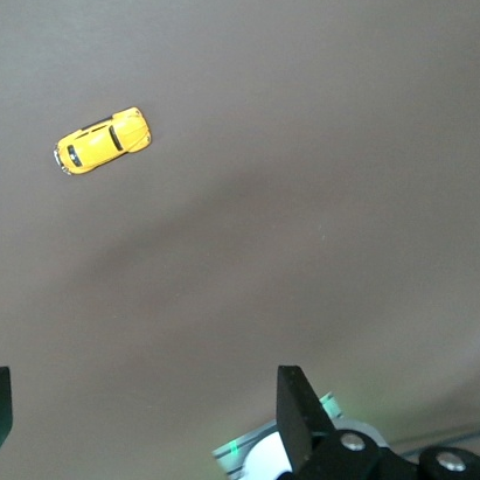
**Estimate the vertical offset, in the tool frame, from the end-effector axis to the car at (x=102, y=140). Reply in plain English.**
The up/down offset of the car at (x=102, y=140) from the tool axis, in the gripper frame, is 10.3 cm up.

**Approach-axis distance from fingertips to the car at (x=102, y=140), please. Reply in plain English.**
Measured along the approach axis, the fingertips are short of the car at (x=102, y=140) by 33.9 cm.

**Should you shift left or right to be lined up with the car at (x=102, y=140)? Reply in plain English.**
In the photo, the car at (x=102, y=140) is found to the left of the gripper.

